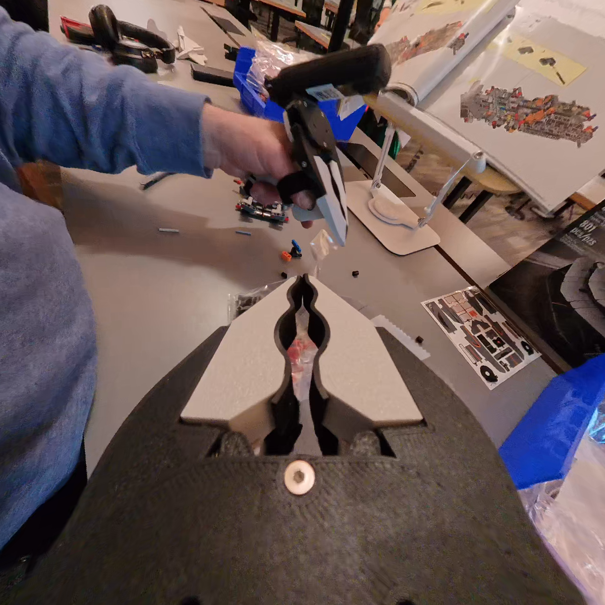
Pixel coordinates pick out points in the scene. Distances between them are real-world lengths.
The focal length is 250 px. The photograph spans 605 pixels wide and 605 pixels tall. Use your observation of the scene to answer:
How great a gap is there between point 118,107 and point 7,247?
18.2cm

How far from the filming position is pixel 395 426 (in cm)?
6.3

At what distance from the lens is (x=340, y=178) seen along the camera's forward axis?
1.031 ft

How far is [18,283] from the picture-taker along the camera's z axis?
0.169m

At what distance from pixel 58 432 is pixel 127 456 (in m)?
0.190

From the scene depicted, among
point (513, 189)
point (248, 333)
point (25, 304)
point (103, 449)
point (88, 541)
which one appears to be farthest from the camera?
point (513, 189)

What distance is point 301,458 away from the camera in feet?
0.173

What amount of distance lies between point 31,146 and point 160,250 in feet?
0.503

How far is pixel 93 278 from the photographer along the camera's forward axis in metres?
0.279

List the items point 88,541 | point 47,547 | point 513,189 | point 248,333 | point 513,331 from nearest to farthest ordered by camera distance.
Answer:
point 88,541
point 248,333
point 47,547
point 513,189
point 513,331

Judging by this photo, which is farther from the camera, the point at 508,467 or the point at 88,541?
the point at 508,467

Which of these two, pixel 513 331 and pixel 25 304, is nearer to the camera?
pixel 25 304

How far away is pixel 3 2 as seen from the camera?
75.6cm

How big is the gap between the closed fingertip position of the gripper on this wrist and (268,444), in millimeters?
168

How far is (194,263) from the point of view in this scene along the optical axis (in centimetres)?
33.0

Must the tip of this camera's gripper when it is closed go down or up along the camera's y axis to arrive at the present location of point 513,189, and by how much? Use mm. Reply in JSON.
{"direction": "up", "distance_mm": 140}

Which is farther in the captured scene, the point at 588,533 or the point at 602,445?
the point at 602,445

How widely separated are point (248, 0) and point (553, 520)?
5.345 m

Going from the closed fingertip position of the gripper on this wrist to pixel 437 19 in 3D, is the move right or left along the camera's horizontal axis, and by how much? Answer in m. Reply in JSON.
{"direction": "right", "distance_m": 0.211}

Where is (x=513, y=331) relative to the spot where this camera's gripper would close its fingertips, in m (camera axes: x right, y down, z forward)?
(0.357, 0.064, 0.278)

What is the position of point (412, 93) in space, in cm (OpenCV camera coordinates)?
(16.4, -31.2, 37.9)

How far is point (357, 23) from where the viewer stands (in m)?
4.163

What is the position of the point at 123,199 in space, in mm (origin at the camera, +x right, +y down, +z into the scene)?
(-253, -145, 359)

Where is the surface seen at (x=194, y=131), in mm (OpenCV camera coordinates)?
(-117, -184, 274)

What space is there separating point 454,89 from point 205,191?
0.412 metres

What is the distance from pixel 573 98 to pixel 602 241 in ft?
0.633

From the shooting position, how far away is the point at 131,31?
2.203 feet
